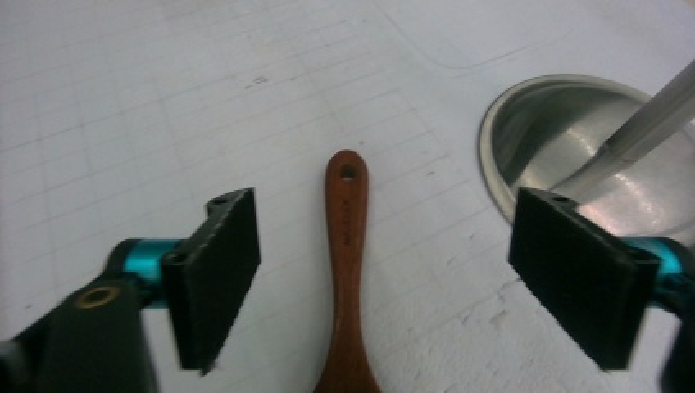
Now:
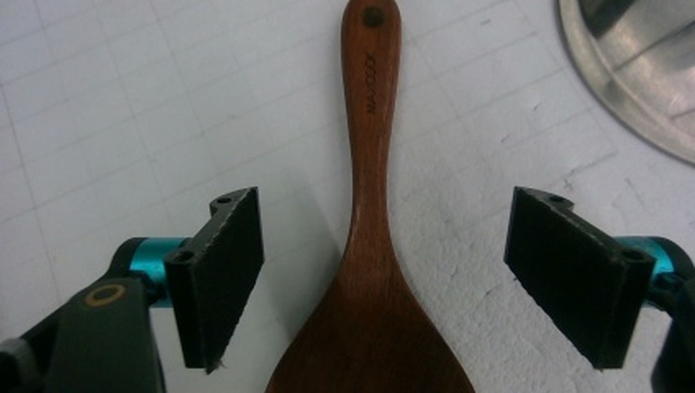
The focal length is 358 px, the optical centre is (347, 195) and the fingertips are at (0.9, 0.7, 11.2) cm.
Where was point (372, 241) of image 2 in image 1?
[349, 347]
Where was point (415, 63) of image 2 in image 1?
[380, 203]
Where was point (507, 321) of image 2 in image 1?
out of view
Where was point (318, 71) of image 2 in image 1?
[306, 209]
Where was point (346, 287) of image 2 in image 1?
[329, 387]
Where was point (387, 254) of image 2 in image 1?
[361, 358]
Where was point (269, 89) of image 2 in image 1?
[268, 223]
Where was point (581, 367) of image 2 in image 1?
out of view
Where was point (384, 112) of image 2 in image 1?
[357, 243]
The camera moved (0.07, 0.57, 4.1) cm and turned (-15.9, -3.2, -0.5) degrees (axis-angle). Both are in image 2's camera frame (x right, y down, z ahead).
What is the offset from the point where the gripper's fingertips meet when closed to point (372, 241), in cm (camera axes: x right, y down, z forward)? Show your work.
Match in image 1: (349, 347)
Lens distortion: small
Without the rotation = (349, 347) rotated by (15.9, 3.2, 0.5) degrees = (367, 240)
Parallax in x = 367 - 372 = -5 px, too small to triangulate
Estimated depth ~ 12.2 cm
Right of the camera = (x - centre x) * depth / focal length = (372 - 347) * 12.2 / 358 = 0.9 cm
Down from the camera = (y - centre y) * depth / focal length = (241 - 195) * 12.2 / 358 = 1.6 cm
From the fingertips = (right, down, depth) - fingertips = (0.9, 1.6, 12.2) - (0.9, 0.7, 11.2) = (0.0, 0.9, 1.0) cm
If I closed now, would that point be between the fingertips? maybe
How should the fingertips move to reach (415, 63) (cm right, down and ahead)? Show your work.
Match in image 1: (380, 203)
Lens distortion: small
Without the rotation = (380, 203) rotated by (15.9, 3.2, 0.5) degrees = (402, 102)
Parallax in y = 102 - 63 = 39 px
Pixels from centre = 102 - 195 = -93 px
Depth = (focal length * move down - pixels from centre * move ahead) / parallax = (358 * 0.57 - (-93) * 4.1) / 39 = (204.06 - (-381.3)) / 39 = 585.36 / 39 = 15.0 cm
Right of the camera = (x - centre x) * depth / focal length = (415 - 347) * 15.0 / 358 = 2.8 cm
Down from the camera = (y - centre y) * depth / focal length = (63 - 195) * 15.0 / 358 = -5.5 cm
From the fingertips = (right, down, depth) - fingertips = (2.8, -5.5, 15.0) - (0.9, 0.7, 11.2) = (1.9, -6.2, 3.8) cm
If I closed now, would that point be between the fingertips? no
